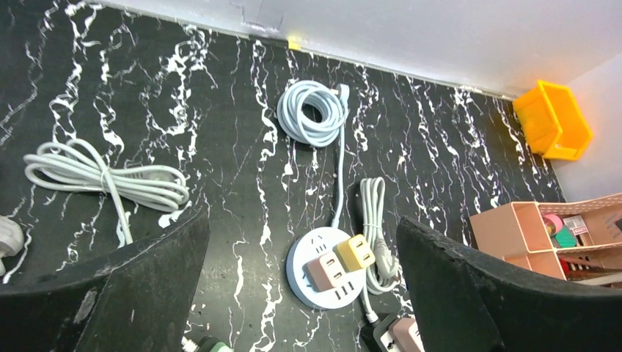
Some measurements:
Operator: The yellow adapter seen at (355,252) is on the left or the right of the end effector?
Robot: right
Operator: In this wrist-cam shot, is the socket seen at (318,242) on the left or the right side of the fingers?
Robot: right
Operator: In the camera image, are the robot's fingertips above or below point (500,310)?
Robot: above
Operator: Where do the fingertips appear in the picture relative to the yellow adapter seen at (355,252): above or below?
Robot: above
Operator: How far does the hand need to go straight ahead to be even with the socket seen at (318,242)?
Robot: roughly 13.0 cm
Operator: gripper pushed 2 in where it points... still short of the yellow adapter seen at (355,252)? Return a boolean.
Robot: true
